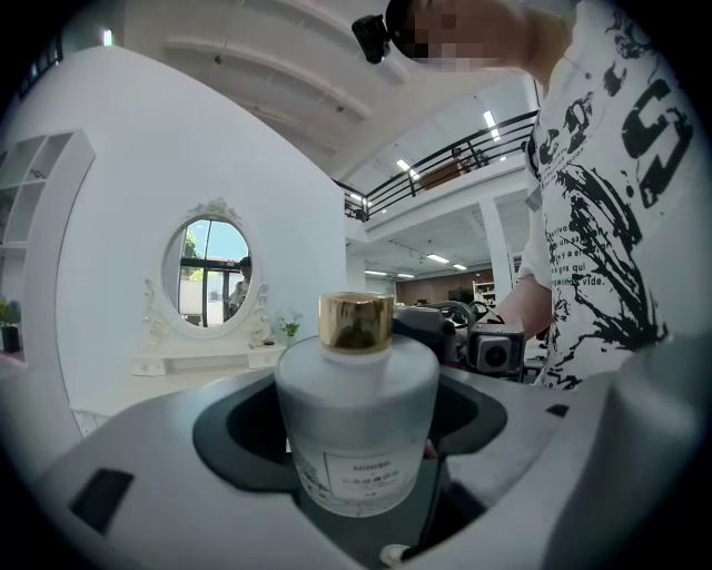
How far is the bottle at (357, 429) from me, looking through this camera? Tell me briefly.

2.3 inches, roughly.

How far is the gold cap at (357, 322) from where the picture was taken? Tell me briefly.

It's 3.1 inches away.

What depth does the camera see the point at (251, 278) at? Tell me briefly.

The depth is 31.0 inches.

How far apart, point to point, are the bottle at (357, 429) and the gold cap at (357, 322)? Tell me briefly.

I'd say 1.9 inches.

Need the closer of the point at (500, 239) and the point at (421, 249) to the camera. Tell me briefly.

The nearer one is the point at (500, 239).

